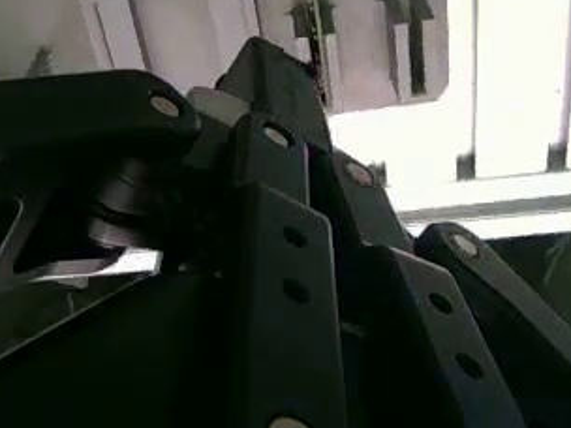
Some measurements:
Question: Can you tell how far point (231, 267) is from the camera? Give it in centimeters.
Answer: 8.9 cm

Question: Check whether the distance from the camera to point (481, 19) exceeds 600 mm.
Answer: no

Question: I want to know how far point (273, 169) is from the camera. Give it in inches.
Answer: 4.5 in

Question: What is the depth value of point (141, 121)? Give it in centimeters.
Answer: 10.7 cm

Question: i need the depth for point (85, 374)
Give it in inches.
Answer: 2.9 in

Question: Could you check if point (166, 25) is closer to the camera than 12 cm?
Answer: no

